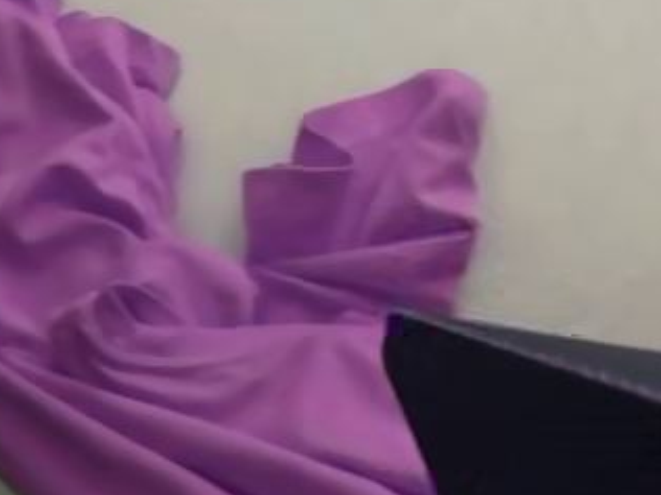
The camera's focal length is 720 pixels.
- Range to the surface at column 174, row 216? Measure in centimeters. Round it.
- 32 cm
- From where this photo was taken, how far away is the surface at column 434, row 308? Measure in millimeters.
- 292 mm
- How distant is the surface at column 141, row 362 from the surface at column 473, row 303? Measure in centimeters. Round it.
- 14 cm
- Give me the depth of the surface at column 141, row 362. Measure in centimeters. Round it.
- 27 cm
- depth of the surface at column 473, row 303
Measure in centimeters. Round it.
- 30 cm
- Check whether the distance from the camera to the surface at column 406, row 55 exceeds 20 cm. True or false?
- True
